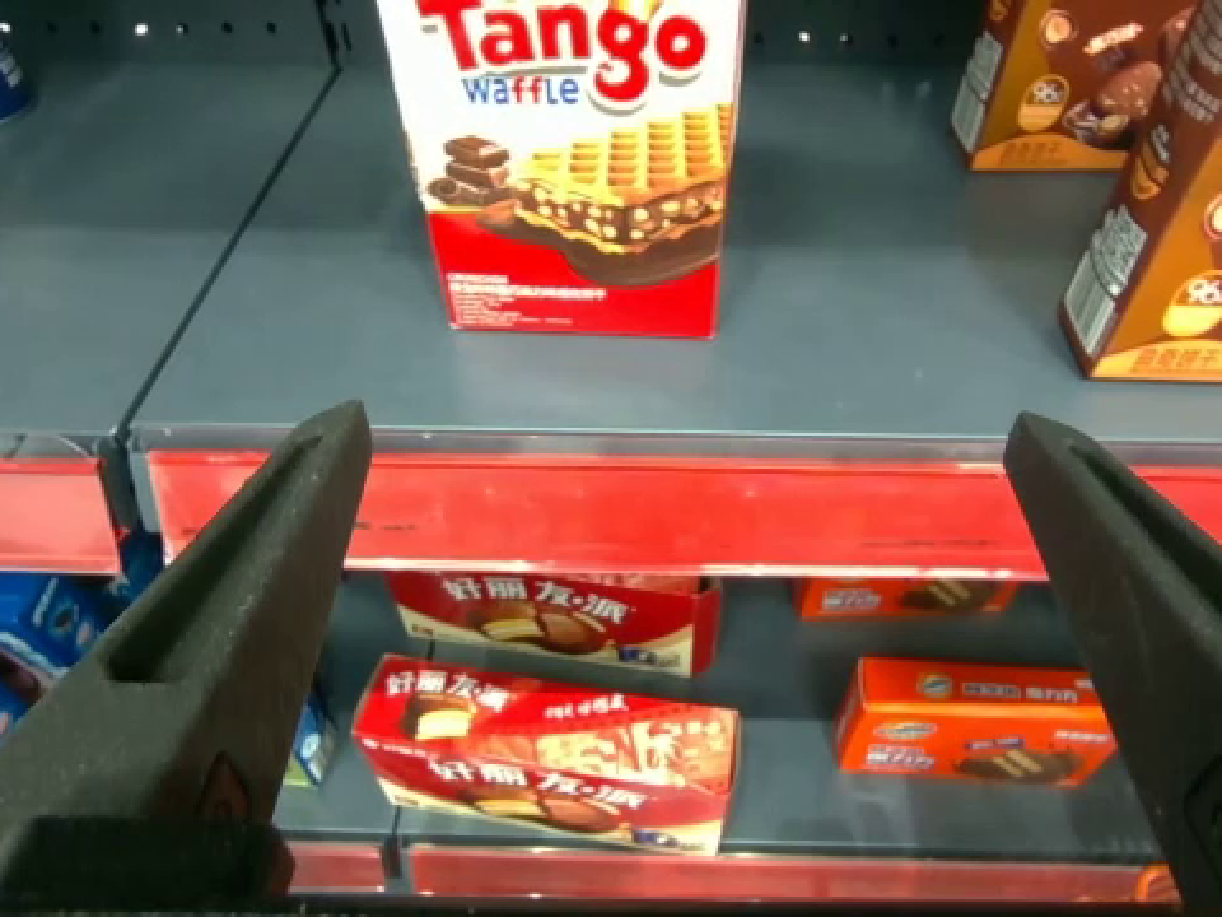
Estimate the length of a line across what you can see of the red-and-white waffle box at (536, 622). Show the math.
True size: about 26.7 cm
Edge pixels: (402, 620), (718, 626)
Apparent size = sqrt((718 - 402)^2 + (626 - 620)^2) = 316 px
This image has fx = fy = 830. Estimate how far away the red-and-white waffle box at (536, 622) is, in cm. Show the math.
Distance from the camera = focal length * true size / apparent size = 830 * 26.7 / 316 = 70.1 cm
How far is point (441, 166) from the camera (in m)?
0.28
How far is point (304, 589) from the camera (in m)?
0.10
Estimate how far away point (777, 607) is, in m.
0.73
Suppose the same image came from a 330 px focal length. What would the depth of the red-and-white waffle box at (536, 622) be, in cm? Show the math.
Distance from the camera = focal length * true size / apparent size = 330 * 26.7 / 316 = 27.9 cm
